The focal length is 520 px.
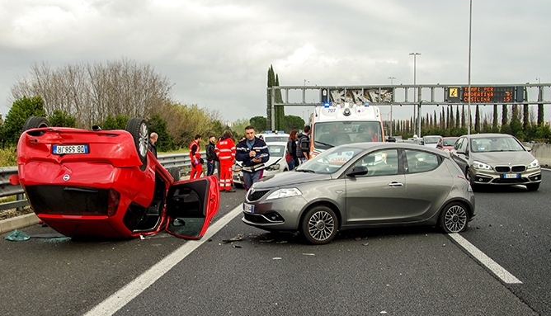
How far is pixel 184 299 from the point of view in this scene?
479 cm

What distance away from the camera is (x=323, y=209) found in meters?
7.29

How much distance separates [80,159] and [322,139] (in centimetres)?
879

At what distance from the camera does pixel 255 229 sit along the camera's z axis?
862 centimetres

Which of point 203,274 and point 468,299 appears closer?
point 468,299

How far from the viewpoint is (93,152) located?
6.45 m

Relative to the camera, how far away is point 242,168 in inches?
452

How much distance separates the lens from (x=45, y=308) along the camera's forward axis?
15.0 ft

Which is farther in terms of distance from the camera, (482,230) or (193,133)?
(193,133)

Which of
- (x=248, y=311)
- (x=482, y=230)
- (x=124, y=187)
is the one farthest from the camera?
(x=482, y=230)

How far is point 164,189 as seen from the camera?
27.5ft

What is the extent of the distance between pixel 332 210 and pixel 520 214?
469cm

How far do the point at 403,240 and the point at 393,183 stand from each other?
839 millimetres

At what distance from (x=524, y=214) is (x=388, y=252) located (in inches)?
180

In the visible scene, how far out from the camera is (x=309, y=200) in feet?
23.6

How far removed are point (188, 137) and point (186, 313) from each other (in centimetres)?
4071

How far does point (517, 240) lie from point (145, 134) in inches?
218

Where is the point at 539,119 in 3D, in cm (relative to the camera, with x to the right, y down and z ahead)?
(3483, -511, 6905)

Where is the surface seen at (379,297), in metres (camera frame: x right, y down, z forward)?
(0.96, 1.29, 4.85)

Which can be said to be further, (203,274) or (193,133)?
(193,133)

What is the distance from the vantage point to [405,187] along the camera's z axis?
7.76 m

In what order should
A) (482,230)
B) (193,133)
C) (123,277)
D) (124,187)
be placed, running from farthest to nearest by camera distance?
(193,133)
(482,230)
(124,187)
(123,277)

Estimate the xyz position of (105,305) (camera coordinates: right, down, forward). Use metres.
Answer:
(-1.50, 1.30, 4.60)
